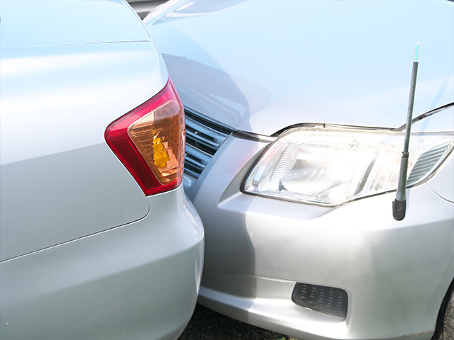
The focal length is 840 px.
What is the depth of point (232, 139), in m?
2.75
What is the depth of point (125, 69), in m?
2.17
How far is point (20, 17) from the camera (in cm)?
229.0
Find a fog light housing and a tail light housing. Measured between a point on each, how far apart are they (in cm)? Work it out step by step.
Fog light housing: pixel (321, 299), depth ≈ 267.1 cm
Tail light housing: pixel (152, 142), depth ≈ 221.2 cm
Offset in the image plane ≈ 69.7 cm
Depth offset = 267.1 - 221.2 = 45.9 cm
Distance = √(offset in the image plane² + depth offset²) = √(69.7² + 45.9²) = 83.5 cm
